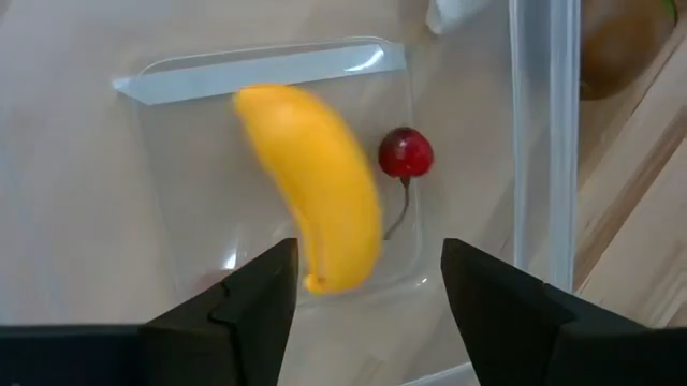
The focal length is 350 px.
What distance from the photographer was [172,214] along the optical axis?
0.510 ft

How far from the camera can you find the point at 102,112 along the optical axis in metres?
0.141

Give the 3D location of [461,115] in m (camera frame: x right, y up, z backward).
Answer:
(0.059, 0.041, -0.178)

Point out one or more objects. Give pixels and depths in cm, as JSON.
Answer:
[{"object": "tupperware", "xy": [258, 70], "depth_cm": 15.1}, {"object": "cherry", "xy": [406, 153], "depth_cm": 15.6}]

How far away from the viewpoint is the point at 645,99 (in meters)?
0.203

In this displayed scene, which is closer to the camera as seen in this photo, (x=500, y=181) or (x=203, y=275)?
(x=203, y=275)

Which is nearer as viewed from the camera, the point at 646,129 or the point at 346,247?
the point at 346,247

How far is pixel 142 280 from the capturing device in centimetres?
15.8

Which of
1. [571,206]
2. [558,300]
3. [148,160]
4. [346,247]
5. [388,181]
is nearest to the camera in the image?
[558,300]

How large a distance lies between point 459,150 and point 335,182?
0.090m

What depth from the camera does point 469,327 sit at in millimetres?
89

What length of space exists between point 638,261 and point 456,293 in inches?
8.27

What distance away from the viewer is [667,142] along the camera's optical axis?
0.213m

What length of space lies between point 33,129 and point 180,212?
0.063m

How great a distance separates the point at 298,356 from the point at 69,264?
0.380ft

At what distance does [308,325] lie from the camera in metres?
0.182

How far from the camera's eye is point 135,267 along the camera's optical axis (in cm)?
15.6

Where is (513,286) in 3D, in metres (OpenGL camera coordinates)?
(0.035, -0.019, -0.073)
